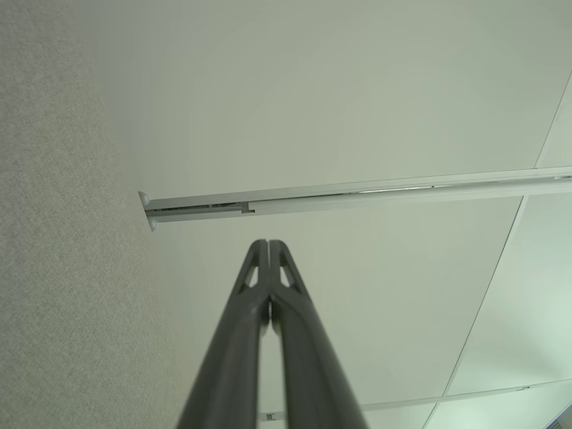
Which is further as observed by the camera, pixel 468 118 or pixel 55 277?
pixel 468 118

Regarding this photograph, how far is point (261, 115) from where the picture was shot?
665 millimetres

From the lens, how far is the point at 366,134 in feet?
2.340

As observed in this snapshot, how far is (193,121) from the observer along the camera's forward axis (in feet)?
2.139

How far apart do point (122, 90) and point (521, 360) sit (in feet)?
5.923

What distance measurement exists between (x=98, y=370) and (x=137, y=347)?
7.9cm

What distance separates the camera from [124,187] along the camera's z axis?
0.341 meters

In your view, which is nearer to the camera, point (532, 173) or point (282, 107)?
point (282, 107)

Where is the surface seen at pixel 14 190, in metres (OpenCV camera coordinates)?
(-0.171, -0.016, 0.174)

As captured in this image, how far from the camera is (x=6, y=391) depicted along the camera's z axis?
0.148 metres

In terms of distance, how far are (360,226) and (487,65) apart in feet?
1.550

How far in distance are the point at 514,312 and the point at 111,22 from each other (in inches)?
59.72

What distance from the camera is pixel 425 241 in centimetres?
89.0

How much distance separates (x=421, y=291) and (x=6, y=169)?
107.9 cm

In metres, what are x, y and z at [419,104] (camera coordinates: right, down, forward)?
(0.311, -0.255, 0.692)

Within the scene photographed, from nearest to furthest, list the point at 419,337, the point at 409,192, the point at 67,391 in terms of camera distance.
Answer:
the point at 67,391 < the point at 409,192 < the point at 419,337

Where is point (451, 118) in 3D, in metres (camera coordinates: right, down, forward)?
(0.400, -0.231, 0.717)

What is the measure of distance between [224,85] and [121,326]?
0.520 meters

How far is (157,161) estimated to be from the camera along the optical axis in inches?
26.93

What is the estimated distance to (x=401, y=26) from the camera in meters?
0.610

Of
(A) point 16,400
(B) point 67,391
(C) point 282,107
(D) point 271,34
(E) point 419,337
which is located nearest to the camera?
(A) point 16,400

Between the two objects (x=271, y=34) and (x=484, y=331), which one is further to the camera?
(x=484, y=331)

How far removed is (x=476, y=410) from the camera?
1.450 m
